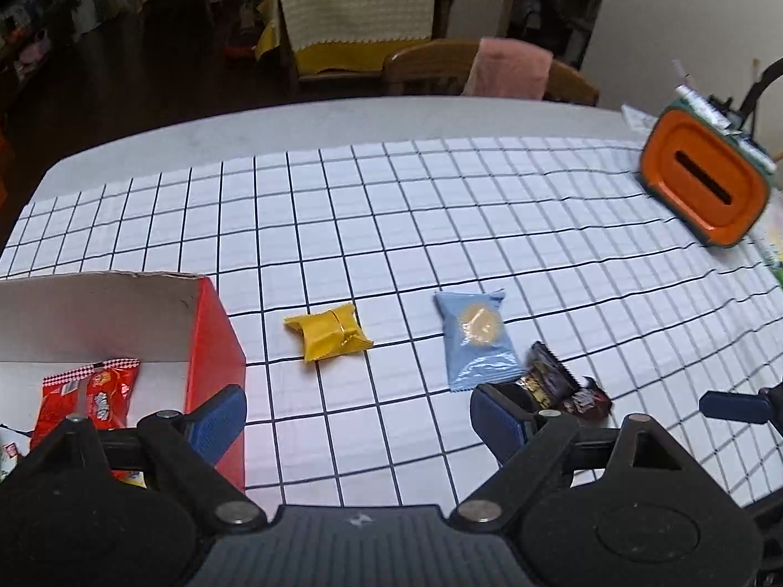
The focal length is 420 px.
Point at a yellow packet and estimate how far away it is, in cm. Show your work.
Position in the image: (331, 333)
Edge pixels: (323, 312), (334, 356)
Apparent span = √((334 - 323)² + (356 - 312)²) = 45 px
True span ≈ 3.4 cm
Distance = focal length · true span / apparent span = 420 · 3.4 / 45 = 31.7 cm
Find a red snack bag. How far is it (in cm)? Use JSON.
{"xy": [94, 391], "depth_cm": 25.0}
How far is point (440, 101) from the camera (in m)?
0.55
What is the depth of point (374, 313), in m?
0.34
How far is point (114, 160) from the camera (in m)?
0.46
